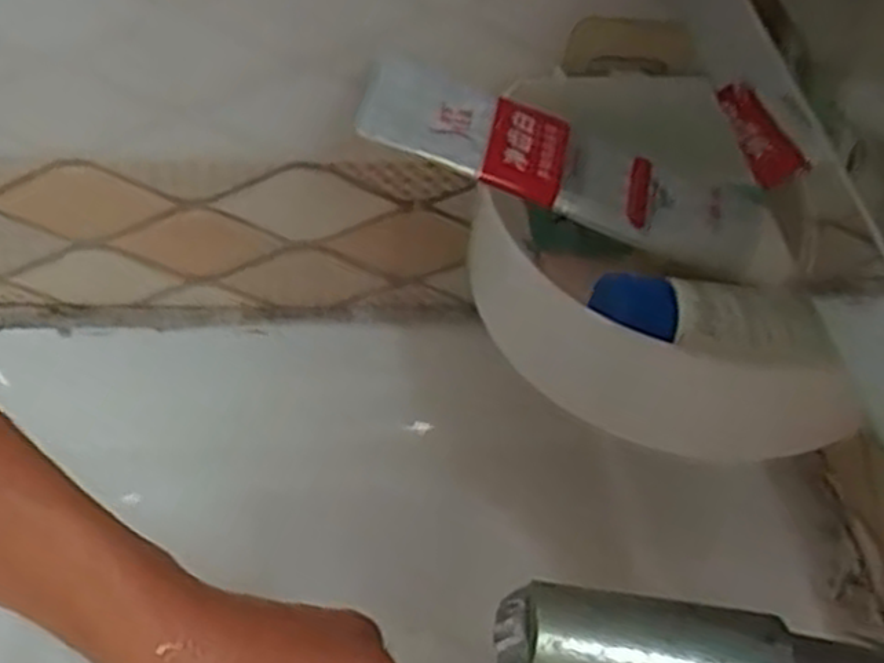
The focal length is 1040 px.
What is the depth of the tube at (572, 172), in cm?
44.6
